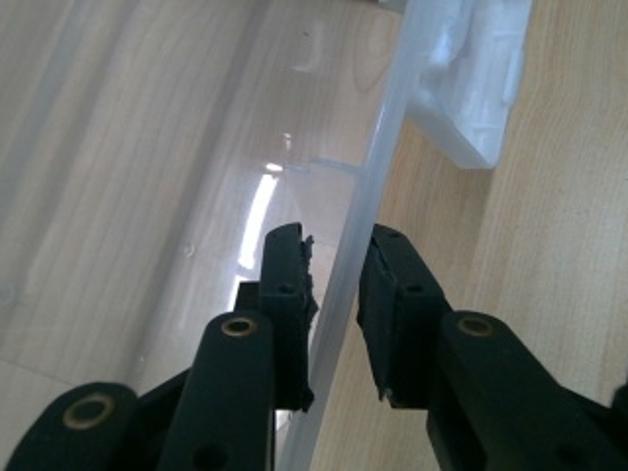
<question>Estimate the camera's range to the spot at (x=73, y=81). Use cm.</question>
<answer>Roughly 21.0 centimetres</answer>
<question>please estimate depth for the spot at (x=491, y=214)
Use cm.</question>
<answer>Roughly 18.5 centimetres</answer>
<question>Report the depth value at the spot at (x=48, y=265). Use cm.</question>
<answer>Roughly 19.1 centimetres</answer>
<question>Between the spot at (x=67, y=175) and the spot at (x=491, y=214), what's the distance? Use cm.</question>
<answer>Roughly 19.7 centimetres</answer>
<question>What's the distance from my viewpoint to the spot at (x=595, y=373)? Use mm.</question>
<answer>Roughly 171 millimetres</answer>
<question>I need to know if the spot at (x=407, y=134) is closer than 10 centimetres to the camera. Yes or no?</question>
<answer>No</answer>
